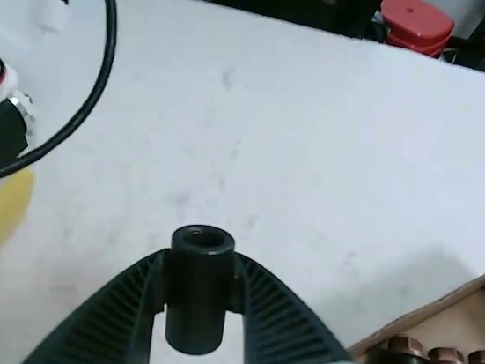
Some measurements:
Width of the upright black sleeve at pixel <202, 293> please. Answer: 0.8 inches
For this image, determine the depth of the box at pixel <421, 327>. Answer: 8.6 inches
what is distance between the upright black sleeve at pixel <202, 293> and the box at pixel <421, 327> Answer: 6.3 inches
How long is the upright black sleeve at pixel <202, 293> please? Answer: 1.7 inches
